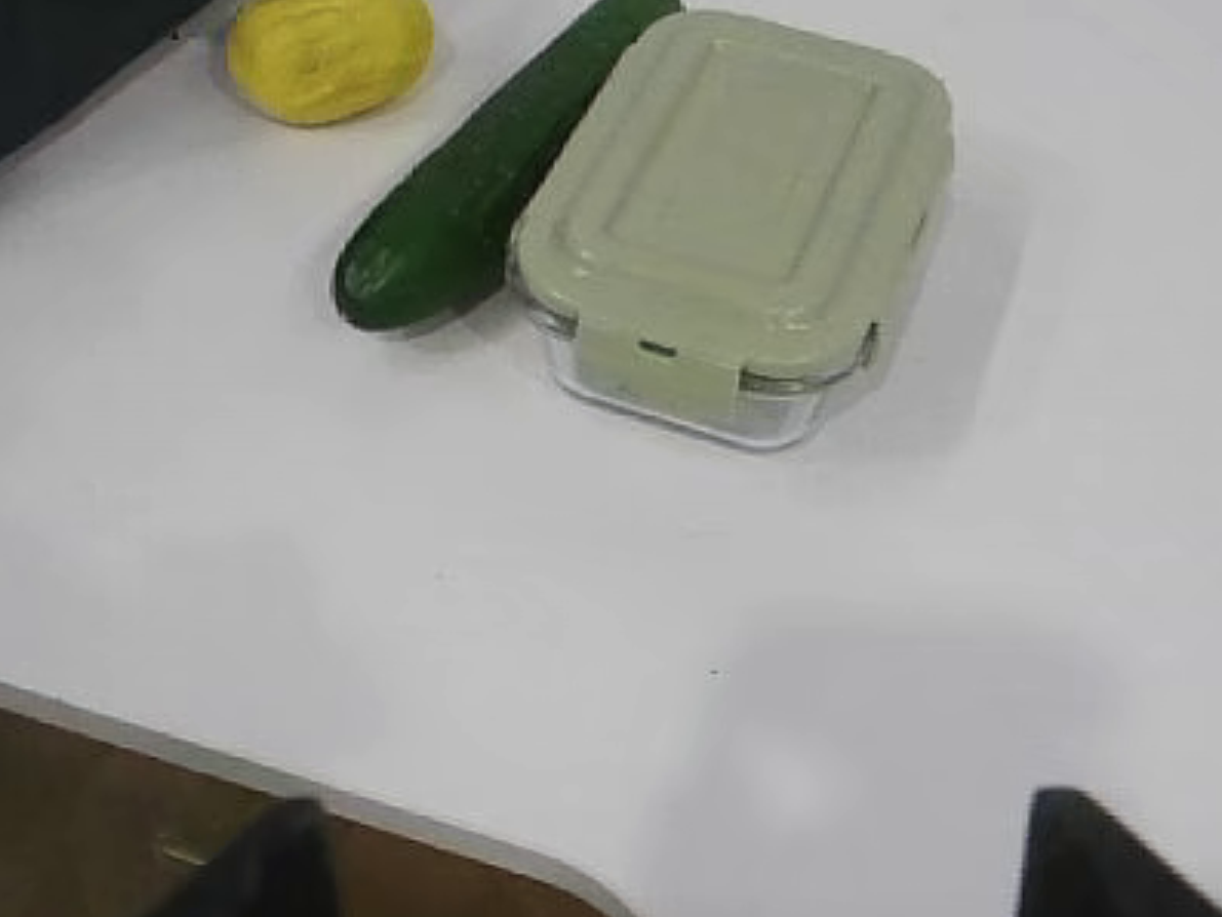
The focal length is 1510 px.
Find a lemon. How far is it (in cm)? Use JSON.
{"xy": [327, 44], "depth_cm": 49.1}
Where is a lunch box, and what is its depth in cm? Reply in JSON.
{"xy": [737, 192], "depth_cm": 41.9}
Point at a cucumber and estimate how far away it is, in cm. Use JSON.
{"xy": [500, 155], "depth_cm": 46.0}
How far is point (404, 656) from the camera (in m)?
0.397
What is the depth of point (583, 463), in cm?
43.6
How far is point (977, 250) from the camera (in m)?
0.493
